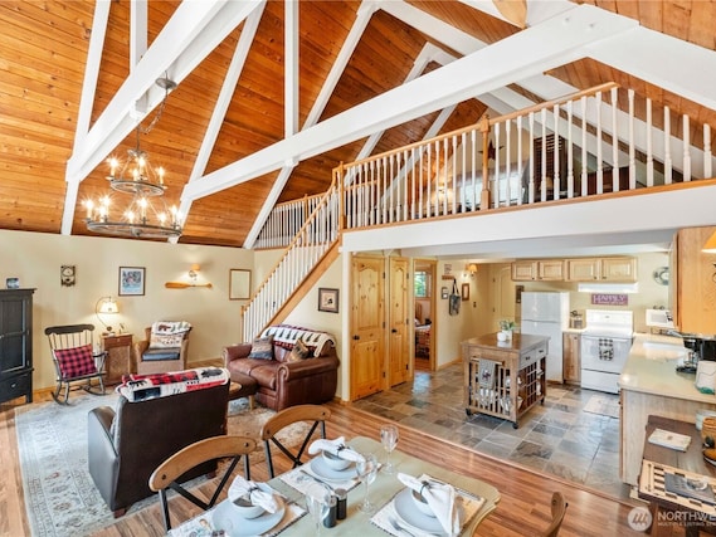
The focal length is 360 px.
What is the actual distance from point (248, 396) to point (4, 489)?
251cm

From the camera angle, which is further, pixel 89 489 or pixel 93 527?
pixel 89 489

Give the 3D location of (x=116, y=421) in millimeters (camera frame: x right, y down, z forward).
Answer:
(-1803, 1144, 2595)

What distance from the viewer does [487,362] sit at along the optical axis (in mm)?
4740

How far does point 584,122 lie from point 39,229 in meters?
7.39

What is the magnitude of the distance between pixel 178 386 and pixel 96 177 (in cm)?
429

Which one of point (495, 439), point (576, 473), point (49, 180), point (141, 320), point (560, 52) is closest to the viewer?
point (560, 52)

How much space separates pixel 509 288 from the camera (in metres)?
8.29

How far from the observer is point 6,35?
3.55 metres

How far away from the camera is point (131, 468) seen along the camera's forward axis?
8.66ft

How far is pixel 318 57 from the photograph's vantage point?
591 centimetres

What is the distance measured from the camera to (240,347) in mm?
5737

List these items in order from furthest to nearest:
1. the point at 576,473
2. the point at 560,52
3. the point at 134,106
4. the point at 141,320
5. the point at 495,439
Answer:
the point at 141,320
the point at 495,439
the point at 576,473
the point at 134,106
the point at 560,52

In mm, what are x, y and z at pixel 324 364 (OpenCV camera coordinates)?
(-486, 1338, 5017)

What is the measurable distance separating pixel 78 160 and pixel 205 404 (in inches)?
146

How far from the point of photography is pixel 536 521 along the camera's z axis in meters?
2.75

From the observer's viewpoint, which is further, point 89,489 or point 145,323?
point 145,323

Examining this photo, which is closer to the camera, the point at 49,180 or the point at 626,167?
the point at 626,167

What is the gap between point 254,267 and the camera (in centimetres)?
841

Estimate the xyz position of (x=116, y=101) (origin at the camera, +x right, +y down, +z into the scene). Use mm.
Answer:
(-2137, -1476, 3076)

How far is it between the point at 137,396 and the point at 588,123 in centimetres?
480

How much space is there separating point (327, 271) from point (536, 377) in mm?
3340

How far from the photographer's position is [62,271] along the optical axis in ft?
18.7
